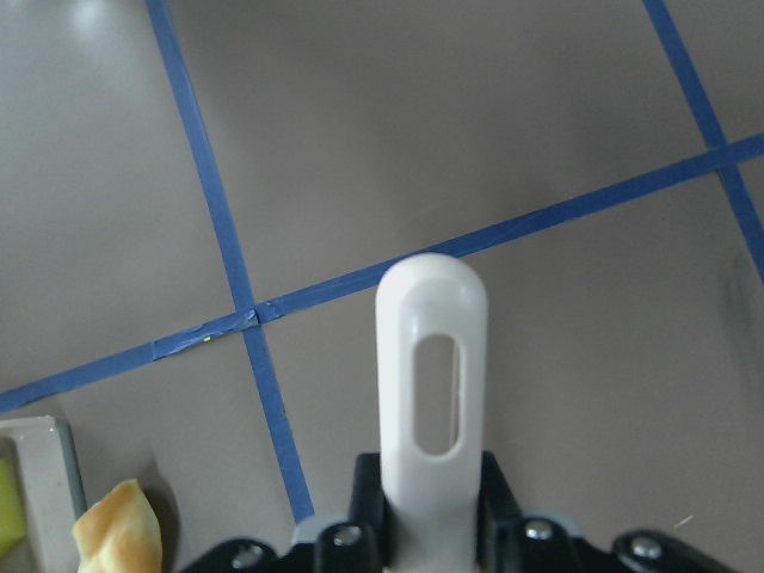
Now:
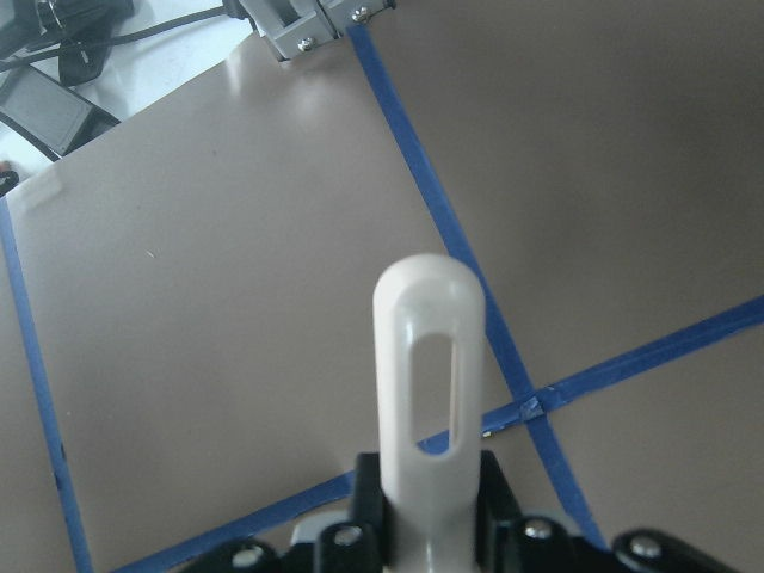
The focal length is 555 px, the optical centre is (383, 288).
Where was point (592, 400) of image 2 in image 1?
[300, 316]
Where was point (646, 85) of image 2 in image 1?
[386, 50]
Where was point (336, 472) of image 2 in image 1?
[67, 366]
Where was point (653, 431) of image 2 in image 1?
[344, 344]
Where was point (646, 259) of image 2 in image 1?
[362, 200]
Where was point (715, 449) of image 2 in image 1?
hidden
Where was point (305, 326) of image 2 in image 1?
[54, 229]
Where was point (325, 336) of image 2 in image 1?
[72, 240]
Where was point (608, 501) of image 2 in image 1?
[300, 401]
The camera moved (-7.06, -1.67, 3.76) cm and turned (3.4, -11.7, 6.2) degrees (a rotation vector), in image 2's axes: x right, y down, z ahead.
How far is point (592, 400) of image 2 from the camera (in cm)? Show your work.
In image 1: (300, 316)
Lens distortion: small
Without the rotation = (300, 316) rotated by (-3.4, 11.7, -6.2) degrees = (419, 351)
Disparity in x = 419 − 592 = -173 px
Pixels from centre = 419 − 383 = 36 px
Depth = (focal length × move right − pixels from centre × move ahead) ÷ disparity = (555 × (-7.06) − 36 × 3.76) ÷ (-173) = (-3918.3 − 135.36) ÷ (-173) = -4053.66 ÷ (-173) = 23.4 cm
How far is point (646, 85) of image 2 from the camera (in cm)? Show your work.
In image 1: (386, 50)
Lens distortion: small
Without the rotation = (386, 50) rotated by (-3.4, 11.7, -6.2) degrees = (475, 79)
Disparity in x = 475 − 646 = -171 px
Pixels from centre = 475 − 383 = 92 px
Depth = (focal length × move right − pixels from centre × move ahead) ÷ disparity = (555 × (-7.06) − 92 × 3.76) ÷ (-171) = (-3918.3 − 345.92) ÷ (-171) = -4264.22 ÷ (-171) = 24.9 cm
